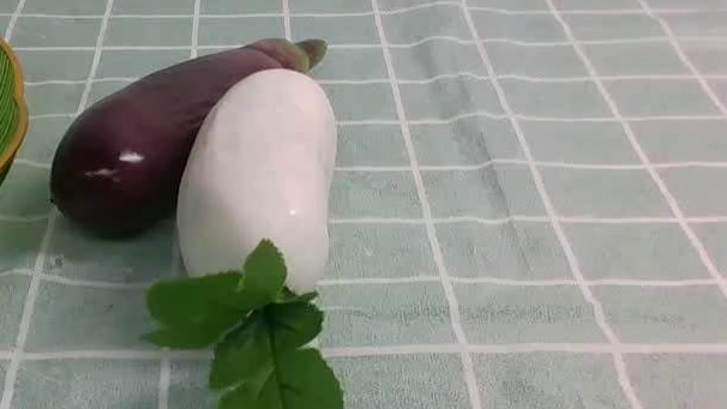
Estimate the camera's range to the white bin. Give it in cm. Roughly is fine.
The camera can't see the white bin from here.

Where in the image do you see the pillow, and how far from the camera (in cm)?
There isn't a pillow in this view.

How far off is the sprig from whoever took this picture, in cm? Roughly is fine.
It's roughly 32 cm from the lens.

